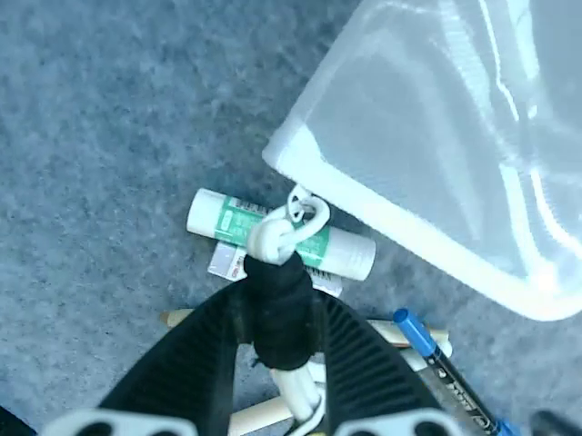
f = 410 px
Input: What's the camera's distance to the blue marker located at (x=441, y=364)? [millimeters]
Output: about 198 mm
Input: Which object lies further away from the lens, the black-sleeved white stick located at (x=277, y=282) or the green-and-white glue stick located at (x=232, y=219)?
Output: the green-and-white glue stick
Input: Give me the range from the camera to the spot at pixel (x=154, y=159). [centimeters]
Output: about 18.3 cm
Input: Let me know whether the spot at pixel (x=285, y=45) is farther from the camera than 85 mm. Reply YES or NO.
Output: YES
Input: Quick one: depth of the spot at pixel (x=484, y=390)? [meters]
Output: about 0.229 m
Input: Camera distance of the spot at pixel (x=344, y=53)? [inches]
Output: about 6.5 in
